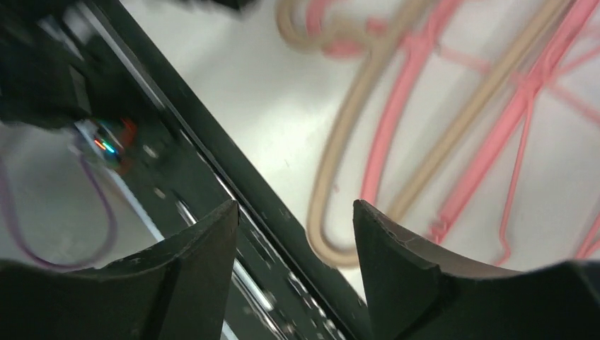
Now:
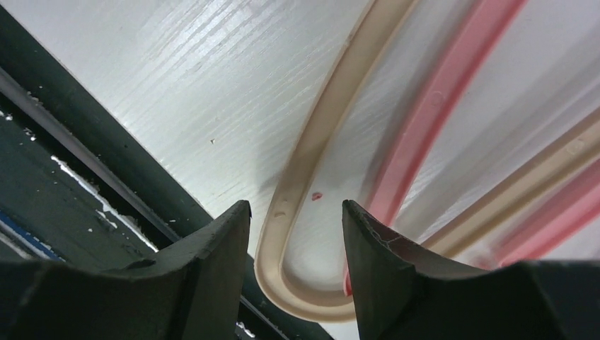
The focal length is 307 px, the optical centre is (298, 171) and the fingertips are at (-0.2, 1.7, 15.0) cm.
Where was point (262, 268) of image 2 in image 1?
[310, 233]
